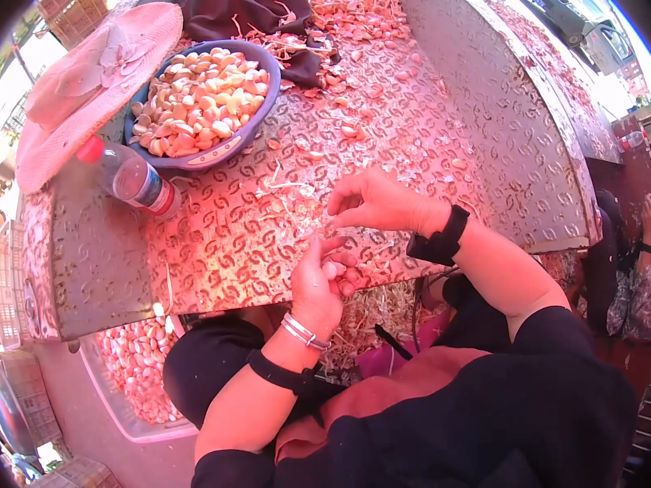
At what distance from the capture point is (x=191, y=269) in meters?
0.37

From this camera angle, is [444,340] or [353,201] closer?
[353,201]

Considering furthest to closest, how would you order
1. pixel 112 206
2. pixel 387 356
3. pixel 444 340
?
1. pixel 387 356
2. pixel 444 340
3. pixel 112 206

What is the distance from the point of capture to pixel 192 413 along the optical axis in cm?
23.6

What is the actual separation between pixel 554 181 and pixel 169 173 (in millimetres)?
652

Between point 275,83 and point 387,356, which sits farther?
point 387,356

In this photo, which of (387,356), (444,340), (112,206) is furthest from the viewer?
(387,356)

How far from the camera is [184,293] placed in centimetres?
36.0

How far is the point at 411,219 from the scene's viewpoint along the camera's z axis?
0.866 feet

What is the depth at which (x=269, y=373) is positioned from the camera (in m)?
0.24

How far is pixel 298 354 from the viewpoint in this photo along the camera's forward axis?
0.25m

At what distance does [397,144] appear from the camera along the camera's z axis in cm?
42.8

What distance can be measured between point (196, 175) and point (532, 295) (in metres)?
0.53

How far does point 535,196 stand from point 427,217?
0.813 feet

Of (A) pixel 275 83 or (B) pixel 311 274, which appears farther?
(A) pixel 275 83

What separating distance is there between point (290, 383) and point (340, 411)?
8.0 cm

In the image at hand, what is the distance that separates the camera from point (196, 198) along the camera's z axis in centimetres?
38.5

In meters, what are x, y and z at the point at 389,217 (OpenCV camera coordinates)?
(0.070, -0.029, 0.267)

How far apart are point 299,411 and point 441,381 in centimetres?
21.4

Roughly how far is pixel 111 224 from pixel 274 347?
0.29 m

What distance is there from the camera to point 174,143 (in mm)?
290

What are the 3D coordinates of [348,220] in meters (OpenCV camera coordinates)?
(0.028, -0.028, 0.301)

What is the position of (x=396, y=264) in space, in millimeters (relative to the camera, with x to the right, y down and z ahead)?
(114, 33, 394)
